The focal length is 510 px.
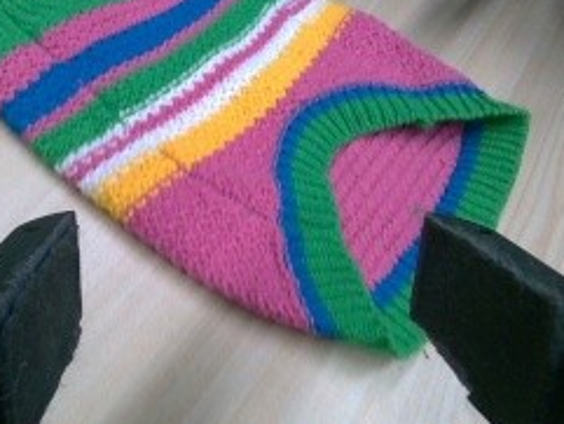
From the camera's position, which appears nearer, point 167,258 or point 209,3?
point 167,258

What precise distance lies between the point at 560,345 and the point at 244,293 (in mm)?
100

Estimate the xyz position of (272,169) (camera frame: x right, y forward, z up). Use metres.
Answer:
(-0.004, 0.191, 0.016)

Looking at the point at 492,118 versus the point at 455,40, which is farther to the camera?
the point at 455,40

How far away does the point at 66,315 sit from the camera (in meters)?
0.087

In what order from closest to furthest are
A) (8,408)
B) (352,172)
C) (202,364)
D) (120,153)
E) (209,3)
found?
(8,408) < (202,364) < (120,153) < (352,172) < (209,3)

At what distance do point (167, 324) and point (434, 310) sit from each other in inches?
3.42

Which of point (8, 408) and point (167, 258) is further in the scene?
point (167, 258)

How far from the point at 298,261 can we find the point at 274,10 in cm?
13.3

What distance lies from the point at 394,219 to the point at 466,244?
113 millimetres

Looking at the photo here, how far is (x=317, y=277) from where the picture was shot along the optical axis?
17.2cm

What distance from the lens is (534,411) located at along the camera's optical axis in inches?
3.05

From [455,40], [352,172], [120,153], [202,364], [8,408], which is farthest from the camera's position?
[455,40]

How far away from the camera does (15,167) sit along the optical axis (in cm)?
16.7

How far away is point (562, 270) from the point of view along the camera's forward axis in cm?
22.2

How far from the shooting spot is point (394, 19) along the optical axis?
285 mm

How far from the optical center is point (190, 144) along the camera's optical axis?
0.187 m

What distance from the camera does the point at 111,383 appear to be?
0.466ft

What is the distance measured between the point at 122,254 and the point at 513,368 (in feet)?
0.396

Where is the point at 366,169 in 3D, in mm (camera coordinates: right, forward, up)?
(33, 212, 17)

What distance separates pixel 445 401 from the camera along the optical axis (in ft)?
0.573

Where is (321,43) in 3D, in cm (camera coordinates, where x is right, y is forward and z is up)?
(1.7, 23.6, 7.7)

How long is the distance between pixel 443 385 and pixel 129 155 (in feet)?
0.433
